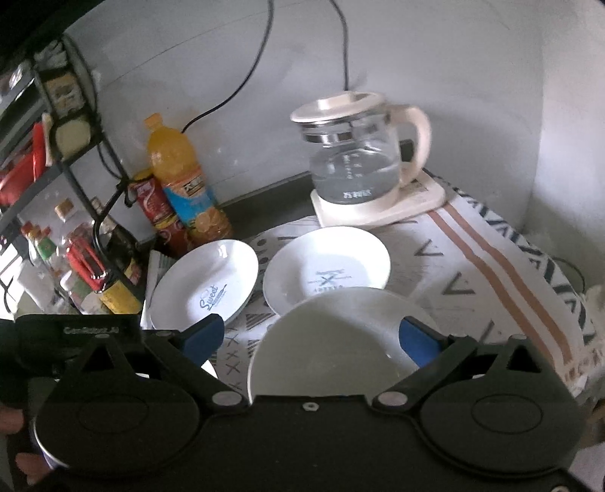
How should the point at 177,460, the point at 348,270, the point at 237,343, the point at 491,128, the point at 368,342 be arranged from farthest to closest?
the point at 491,128
the point at 348,270
the point at 237,343
the point at 368,342
the point at 177,460

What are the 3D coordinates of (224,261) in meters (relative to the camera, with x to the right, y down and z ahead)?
(-0.155, 0.023, 0.492)

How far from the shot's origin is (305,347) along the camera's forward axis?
257 millimetres

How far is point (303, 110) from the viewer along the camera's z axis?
416 mm

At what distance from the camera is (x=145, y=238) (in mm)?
576

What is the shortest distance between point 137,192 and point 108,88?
223mm

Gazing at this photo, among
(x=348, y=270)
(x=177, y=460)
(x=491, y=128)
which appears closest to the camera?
(x=177, y=460)

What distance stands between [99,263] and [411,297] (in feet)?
1.610

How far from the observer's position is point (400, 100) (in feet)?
1.735

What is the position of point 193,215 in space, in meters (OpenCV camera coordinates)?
(-0.215, -0.062, 0.482)

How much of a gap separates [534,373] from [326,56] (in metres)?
0.561

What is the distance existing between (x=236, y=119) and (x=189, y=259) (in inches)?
11.04

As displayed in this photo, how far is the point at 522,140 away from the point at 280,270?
2.739ft

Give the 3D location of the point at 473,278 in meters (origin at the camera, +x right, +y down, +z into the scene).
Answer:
(0.219, 0.040, 0.333)

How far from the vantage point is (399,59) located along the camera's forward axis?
0.470m

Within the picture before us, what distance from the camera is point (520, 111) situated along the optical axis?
0.586m

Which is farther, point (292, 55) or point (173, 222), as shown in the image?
point (173, 222)

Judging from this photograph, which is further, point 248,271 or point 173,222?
point 173,222

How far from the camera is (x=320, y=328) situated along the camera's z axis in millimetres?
261

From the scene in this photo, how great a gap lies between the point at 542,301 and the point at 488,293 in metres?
0.082

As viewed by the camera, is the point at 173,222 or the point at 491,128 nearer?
the point at 173,222

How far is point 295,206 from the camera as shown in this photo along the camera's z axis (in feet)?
1.873

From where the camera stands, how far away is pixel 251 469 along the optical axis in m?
0.036
